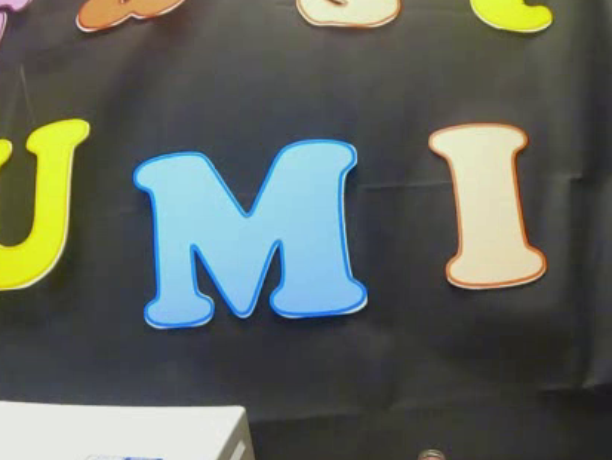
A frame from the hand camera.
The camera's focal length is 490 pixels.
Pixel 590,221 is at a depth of 0.663 m.
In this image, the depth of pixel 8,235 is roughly 0.683 m.
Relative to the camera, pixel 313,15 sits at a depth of 0.758 m.
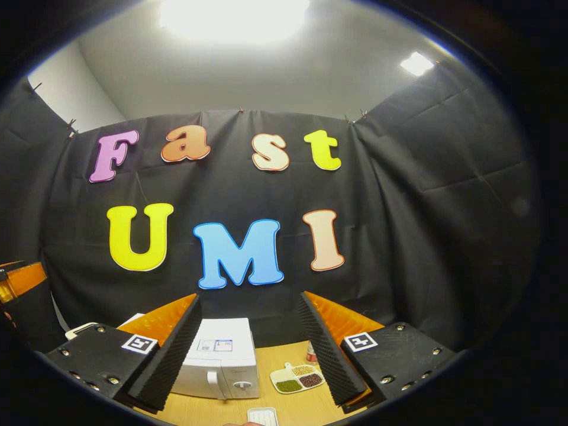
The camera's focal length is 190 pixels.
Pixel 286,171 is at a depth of 0.857 m.
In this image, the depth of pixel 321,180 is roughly 0.893 m.
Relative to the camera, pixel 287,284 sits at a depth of 0.736 m.
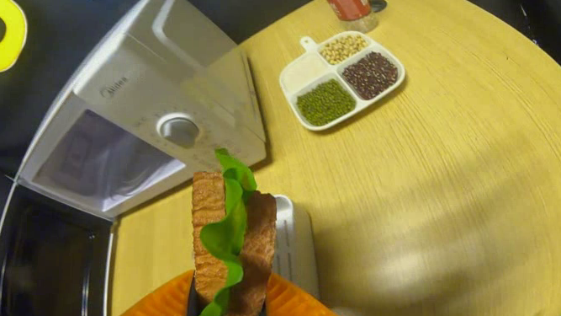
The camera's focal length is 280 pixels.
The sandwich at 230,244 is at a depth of 0.109 m.
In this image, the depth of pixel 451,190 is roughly 0.221 m.
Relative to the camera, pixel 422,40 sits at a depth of 0.305 m.
